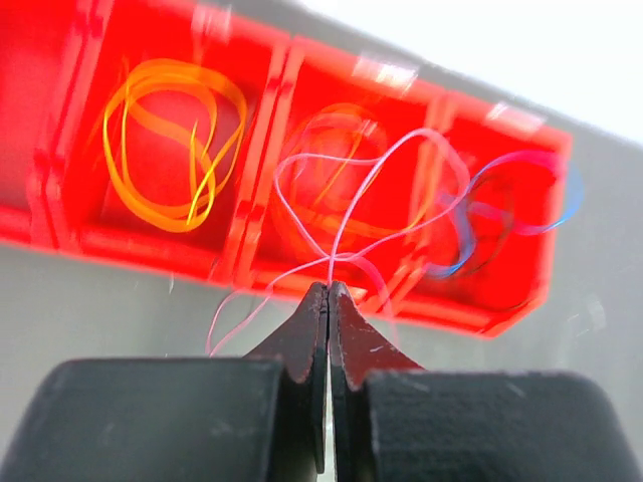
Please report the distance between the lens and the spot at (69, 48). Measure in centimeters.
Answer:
23.6
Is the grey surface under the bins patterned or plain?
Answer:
Mostly plain
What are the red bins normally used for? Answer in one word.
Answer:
Storage
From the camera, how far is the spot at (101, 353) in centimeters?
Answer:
30.7
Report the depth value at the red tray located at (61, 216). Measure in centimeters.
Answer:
24.7
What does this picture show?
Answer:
A dark gripper holds a thin pink strand above a row of red bins, some of which contain loops of orange, blue and other coloured strands.
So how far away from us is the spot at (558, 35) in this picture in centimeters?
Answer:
36.3
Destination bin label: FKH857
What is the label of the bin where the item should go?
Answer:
The destination bin's label is FKH857.
